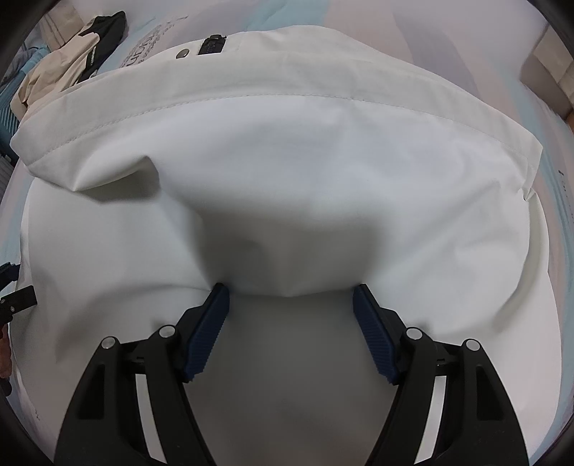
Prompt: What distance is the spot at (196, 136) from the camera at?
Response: ~3.7 inches.

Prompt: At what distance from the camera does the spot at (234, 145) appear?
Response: ~3.8 inches.

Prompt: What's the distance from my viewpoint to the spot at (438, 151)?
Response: ~4.5 inches.

